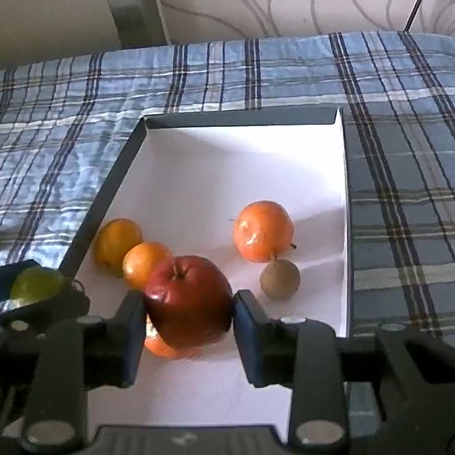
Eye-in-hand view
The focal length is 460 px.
Q: Which way should the green fruit at pixel 36,284 slide to get farther from the centre of the photo, left or right?
A: left
Q: Cutting a taut straight cable from the camera to each object, which object, the red apple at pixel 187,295 or the green fruit at pixel 36,284, gets the longer cable?
A: the green fruit
Q: Towing the small brown fruit at pixel 280,278 and the red apple away from the lens together, is the small brown fruit at pixel 280,278 the trailing one?
A: no
Q: Which border of the frame, left or right, lies furthest from the green fruit at pixel 36,284?
A: right
